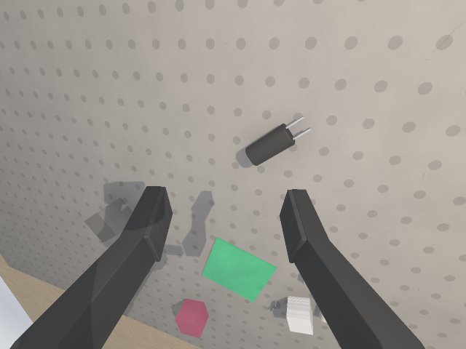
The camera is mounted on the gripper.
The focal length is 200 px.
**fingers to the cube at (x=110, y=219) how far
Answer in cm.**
Right now, the cube at (x=110, y=219) is 26.8 centimetres from the gripper tips.

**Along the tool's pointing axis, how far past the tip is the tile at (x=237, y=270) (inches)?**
Counting only the direction the gripper points, the tile at (x=237, y=270) is ahead of the jaw tips by 2.3 inches.

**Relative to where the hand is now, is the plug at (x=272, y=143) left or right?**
Relative to the gripper, the plug at (x=272, y=143) is on the right.

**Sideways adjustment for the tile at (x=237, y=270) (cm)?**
The off-center distance of the tile at (x=237, y=270) from the gripper centerline is 1.1 centimetres to the right.

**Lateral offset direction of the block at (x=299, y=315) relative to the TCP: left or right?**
To line up with the block at (x=299, y=315), the gripper must shift right.

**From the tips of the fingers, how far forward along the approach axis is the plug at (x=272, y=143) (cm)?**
Measured along the approach axis, the fingertips are short of the plug at (x=272, y=143) by 9.2 centimetres.

